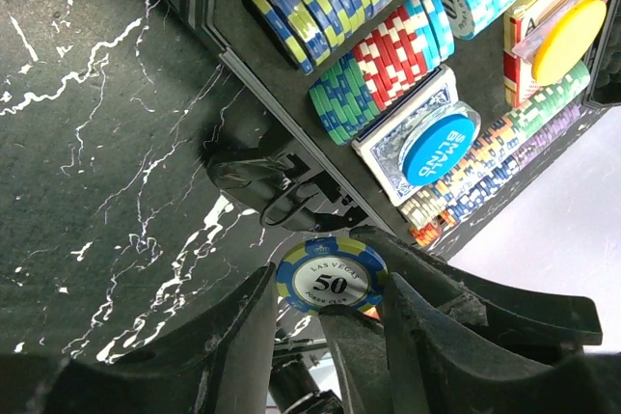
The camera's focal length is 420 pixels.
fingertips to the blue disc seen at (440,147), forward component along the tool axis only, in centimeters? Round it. 10
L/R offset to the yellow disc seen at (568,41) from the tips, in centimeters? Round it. right 13
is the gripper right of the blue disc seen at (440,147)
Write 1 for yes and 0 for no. 0
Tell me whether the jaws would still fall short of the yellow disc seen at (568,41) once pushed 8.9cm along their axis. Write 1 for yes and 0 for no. 1
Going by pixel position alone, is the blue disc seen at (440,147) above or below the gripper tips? above
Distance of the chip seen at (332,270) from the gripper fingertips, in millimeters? 6
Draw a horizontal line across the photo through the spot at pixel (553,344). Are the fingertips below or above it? above
